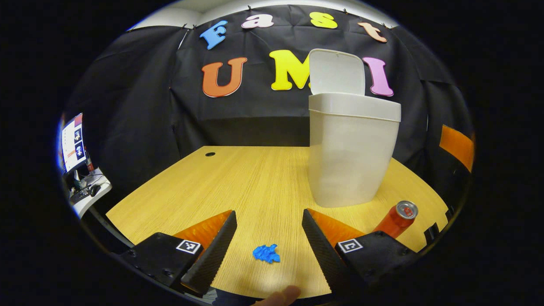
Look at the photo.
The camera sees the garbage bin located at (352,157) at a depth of 22.6 centimeters.
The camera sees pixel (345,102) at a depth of 18.8 centimeters.
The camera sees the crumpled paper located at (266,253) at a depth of 17.8 centimeters.
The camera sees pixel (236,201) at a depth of 31.9 centimeters.
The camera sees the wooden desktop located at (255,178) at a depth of 42.6 centimeters.
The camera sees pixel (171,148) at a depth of 74.2 centimeters.
